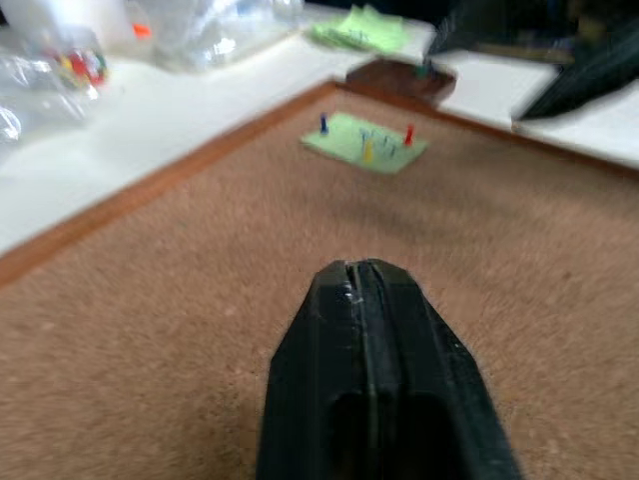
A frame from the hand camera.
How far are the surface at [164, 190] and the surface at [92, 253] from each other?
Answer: 5.9 cm
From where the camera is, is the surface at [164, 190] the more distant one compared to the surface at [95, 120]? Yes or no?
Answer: no
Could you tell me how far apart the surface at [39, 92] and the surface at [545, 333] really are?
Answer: 40.6 cm
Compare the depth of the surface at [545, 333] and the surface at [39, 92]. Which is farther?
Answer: the surface at [39, 92]
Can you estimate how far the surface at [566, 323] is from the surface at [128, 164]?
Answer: 27.6 cm
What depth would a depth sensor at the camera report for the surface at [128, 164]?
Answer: 27.0 cm
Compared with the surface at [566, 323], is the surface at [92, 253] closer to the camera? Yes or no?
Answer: no
